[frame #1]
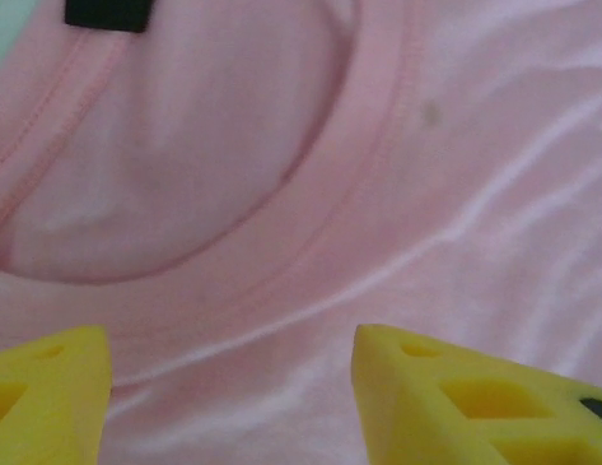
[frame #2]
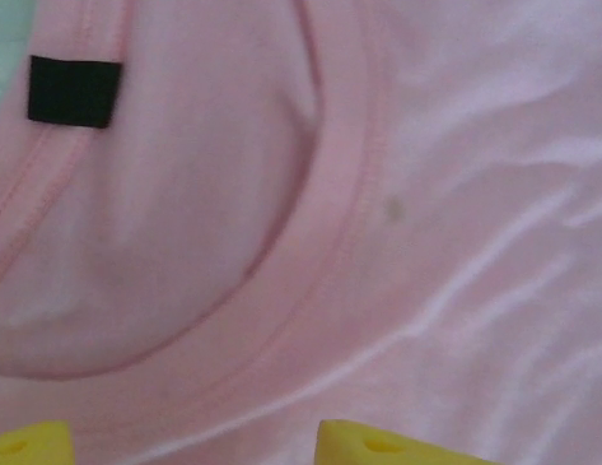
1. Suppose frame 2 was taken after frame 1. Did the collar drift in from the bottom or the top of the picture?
The top.
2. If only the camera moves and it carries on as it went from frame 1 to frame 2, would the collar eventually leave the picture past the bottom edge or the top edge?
The bottom edge.
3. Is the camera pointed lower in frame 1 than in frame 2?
Yes.
